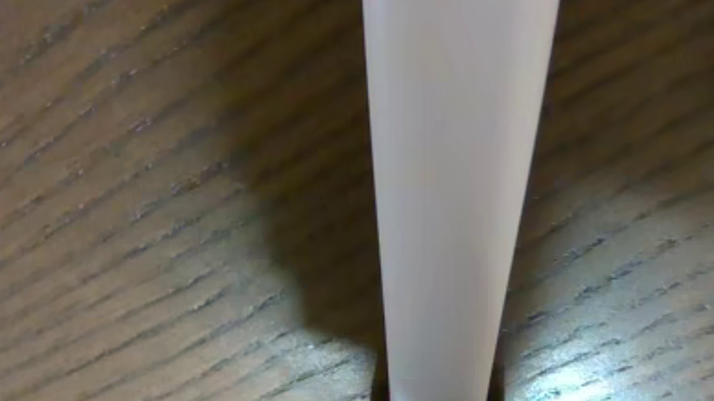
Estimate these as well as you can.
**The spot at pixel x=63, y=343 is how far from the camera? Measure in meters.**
About 0.101 m

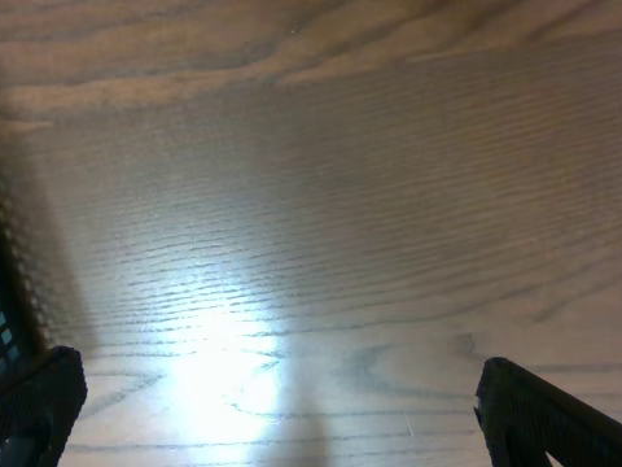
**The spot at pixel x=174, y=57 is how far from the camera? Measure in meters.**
About 0.240 m

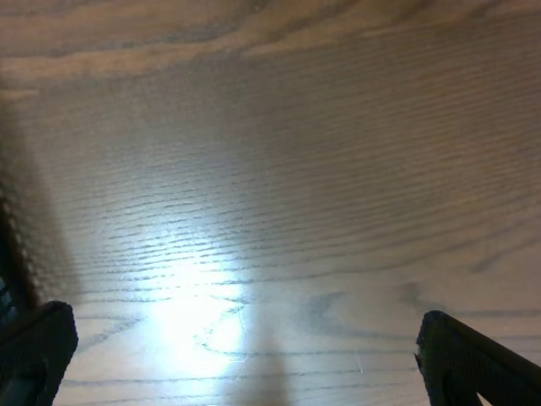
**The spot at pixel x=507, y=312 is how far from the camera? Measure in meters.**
About 0.301 m

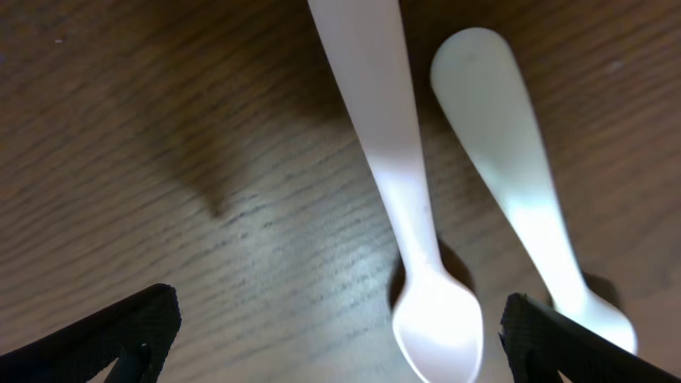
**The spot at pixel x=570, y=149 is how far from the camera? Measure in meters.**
About 0.110 m

